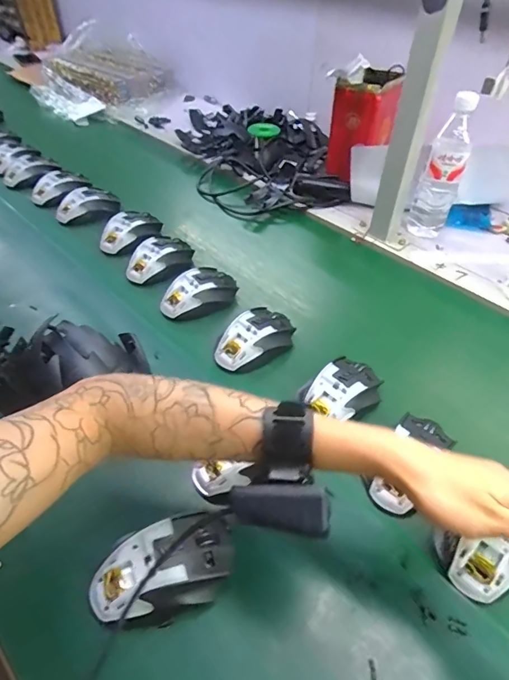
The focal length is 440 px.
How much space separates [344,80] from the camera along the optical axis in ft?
2.454

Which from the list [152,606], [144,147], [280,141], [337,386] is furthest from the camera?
[144,147]

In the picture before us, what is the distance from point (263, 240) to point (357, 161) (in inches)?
8.43

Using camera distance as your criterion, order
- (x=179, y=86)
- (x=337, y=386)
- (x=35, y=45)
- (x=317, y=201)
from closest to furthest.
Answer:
(x=337, y=386) < (x=317, y=201) < (x=179, y=86) < (x=35, y=45)

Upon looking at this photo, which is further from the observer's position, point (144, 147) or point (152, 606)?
point (144, 147)

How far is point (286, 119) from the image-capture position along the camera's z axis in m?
0.979

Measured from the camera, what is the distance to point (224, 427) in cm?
31.5

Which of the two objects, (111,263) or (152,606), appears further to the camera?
(111,263)

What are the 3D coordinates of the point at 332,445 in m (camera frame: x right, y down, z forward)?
(0.054, 0.073, 0.305)

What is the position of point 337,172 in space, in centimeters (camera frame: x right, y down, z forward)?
(16.0, -32.4, 84.9)

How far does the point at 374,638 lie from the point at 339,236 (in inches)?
25.45

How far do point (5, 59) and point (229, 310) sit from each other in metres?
1.574

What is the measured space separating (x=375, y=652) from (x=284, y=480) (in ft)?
0.542

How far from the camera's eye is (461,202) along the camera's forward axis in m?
0.828

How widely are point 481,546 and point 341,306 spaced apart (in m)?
0.580

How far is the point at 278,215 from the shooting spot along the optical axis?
82.3 cm

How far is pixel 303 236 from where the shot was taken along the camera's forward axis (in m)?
0.821

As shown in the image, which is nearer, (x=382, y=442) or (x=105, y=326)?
(x=382, y=442)

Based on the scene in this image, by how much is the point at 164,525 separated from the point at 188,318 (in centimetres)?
31.9

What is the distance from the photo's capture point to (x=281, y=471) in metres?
0.313

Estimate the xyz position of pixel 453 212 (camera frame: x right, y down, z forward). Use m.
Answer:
(0.378, -0.242, 0.833)

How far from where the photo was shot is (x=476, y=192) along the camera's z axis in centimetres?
82.0

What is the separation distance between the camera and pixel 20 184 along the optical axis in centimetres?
87.3
